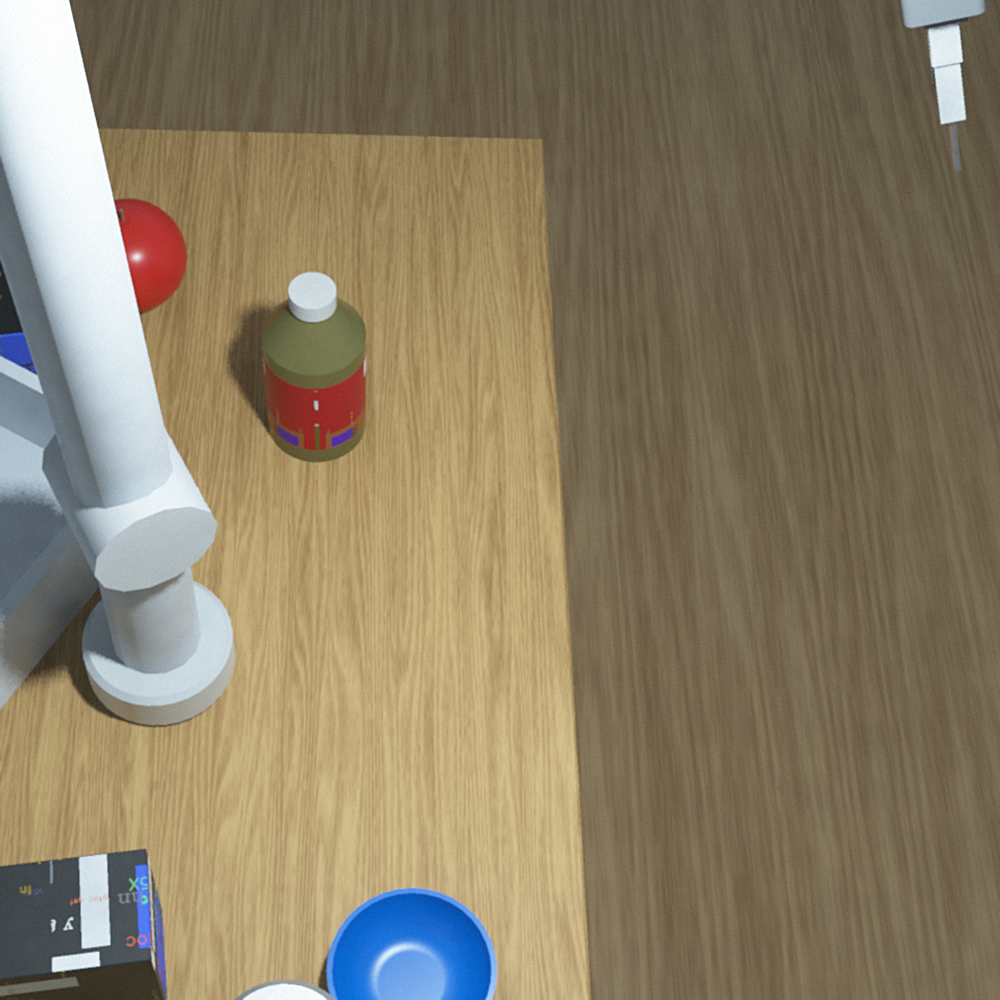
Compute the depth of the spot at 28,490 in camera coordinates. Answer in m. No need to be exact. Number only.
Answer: 1.2
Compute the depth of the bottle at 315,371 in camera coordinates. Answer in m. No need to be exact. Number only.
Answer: 1.2
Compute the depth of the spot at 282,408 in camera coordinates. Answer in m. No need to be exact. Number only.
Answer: 1.2
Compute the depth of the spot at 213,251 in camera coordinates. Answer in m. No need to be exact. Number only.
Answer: 1.3
